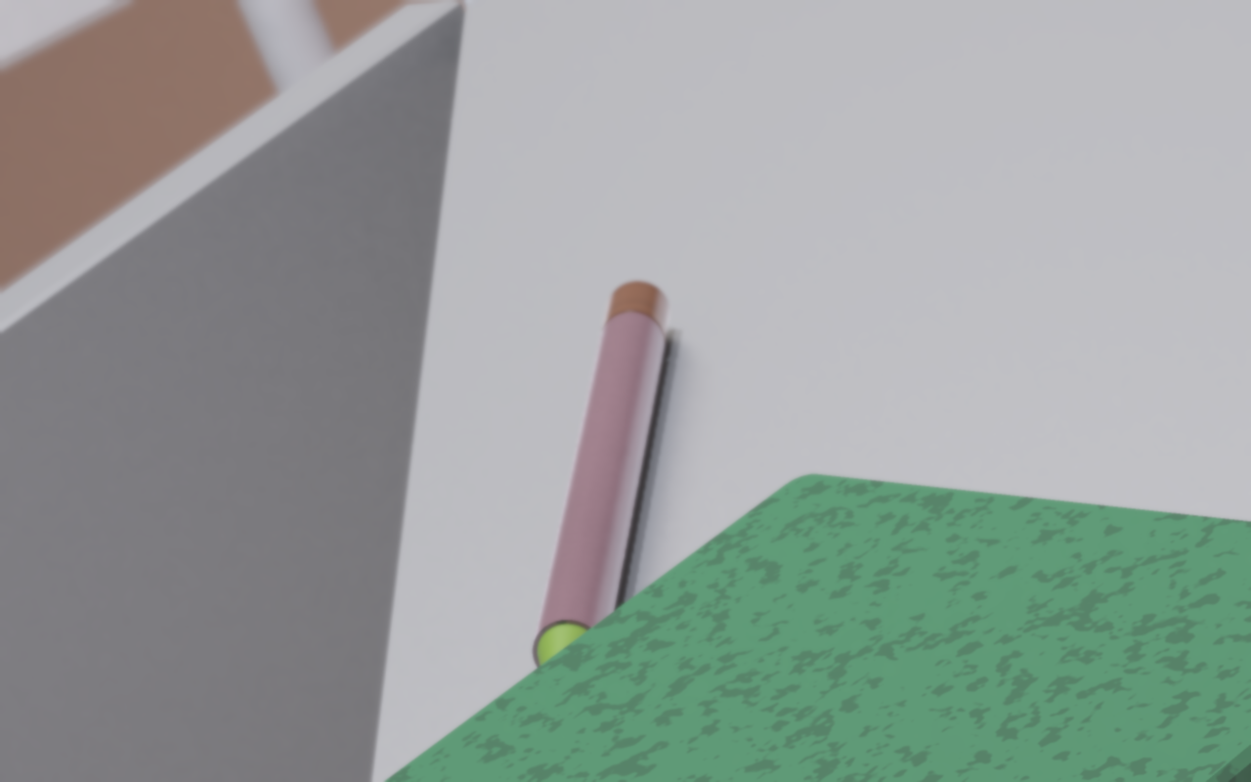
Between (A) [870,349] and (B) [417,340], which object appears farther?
(B) [417,340]

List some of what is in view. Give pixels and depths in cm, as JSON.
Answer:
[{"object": "pen", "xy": [604, 469], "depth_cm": 70.2}]

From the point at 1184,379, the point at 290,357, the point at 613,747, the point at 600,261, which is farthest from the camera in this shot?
the point at 290,357

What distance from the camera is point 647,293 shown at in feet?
2.485

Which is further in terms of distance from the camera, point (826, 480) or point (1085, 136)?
point (1085, 136)

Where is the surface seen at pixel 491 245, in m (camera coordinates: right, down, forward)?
(-0.021, -0.022, 0.828)

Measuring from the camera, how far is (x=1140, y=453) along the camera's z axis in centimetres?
66.2

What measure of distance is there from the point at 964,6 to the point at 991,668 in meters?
0.293

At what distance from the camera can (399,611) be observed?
0.709 meters

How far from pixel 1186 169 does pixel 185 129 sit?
3618mm

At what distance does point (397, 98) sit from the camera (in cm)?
94.6

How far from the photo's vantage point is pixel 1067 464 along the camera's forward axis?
668 millimetres

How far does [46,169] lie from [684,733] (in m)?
3.837

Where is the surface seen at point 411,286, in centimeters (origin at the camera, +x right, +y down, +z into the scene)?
(-3.8, -1.8, 94.9)

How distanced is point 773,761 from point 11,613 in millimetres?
344

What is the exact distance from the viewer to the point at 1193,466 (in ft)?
2.141

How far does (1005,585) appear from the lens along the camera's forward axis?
1.909ft

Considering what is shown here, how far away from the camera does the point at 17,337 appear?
0.889m
